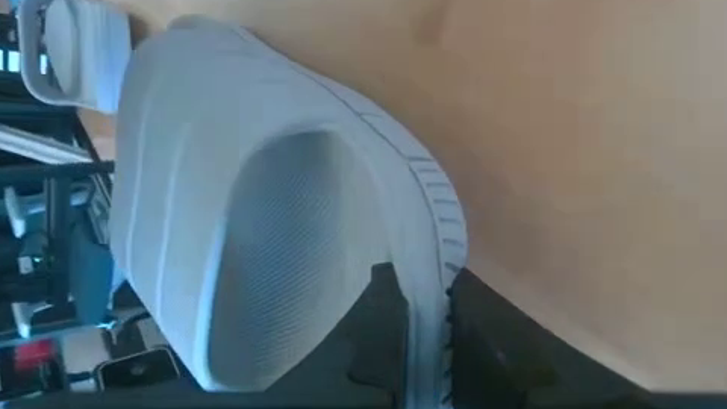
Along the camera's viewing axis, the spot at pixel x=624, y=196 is 10.9 cm out.
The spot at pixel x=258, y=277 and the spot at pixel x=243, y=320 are 1.4 cm apart.
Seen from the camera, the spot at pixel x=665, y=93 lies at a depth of 10.1 cm.
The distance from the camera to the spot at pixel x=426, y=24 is 15.2 cm.
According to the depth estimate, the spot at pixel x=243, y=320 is 15.8 cm from the camera.
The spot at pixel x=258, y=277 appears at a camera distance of 16.0 cm.
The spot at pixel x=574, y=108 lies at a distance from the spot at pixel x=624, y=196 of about 2.4 cm.
